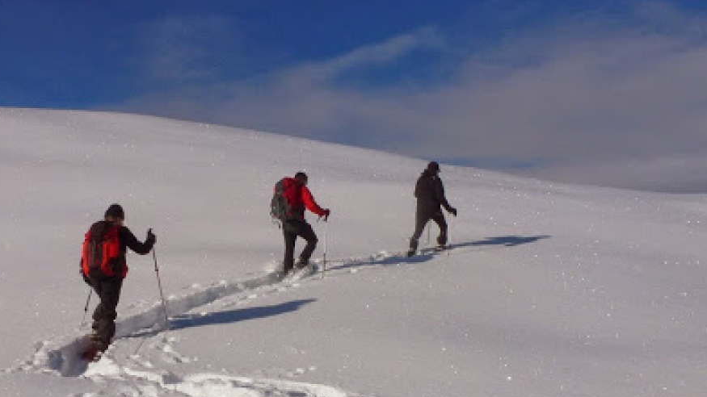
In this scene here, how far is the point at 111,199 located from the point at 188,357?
10604mm

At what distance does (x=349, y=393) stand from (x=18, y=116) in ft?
80.6

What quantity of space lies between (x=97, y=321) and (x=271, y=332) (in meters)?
1.84

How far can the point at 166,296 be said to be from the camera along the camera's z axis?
33.5 feet

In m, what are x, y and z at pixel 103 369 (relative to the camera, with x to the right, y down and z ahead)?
(-2.26, 1.55, 6.93)

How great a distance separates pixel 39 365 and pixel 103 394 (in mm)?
1477

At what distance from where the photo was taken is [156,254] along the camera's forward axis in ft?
42.6

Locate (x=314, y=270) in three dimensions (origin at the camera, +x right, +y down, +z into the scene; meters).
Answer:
(-0.62, 1.13, 12.21)

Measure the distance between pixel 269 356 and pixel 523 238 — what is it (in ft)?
29.8

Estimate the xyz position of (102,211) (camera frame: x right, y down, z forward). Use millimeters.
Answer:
(-5330, 271, 16241)

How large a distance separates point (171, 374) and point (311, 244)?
535cm

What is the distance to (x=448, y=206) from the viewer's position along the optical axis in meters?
13.8

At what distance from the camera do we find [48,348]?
7648 mm

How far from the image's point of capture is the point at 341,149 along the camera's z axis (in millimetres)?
29954

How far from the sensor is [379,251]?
46.7 feet

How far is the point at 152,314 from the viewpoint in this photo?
9.50 metres

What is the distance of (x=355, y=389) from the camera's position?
21.6 ft

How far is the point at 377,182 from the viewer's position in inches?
835
